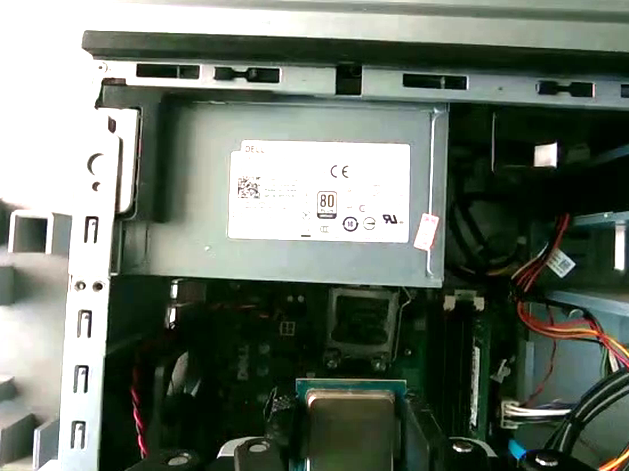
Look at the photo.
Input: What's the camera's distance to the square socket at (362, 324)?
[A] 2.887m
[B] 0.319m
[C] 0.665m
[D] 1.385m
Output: [B]
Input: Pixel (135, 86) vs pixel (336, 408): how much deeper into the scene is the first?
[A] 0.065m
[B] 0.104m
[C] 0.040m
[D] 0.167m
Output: [C]
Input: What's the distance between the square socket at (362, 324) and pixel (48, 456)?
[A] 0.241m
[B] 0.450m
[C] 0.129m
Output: [A]
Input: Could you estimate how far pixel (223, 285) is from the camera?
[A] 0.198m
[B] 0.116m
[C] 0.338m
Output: [C]
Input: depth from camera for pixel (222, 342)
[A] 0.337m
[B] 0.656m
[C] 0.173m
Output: [A]
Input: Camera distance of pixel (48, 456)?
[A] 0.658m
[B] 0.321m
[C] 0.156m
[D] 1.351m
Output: [B]
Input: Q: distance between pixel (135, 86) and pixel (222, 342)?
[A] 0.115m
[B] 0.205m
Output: [B]
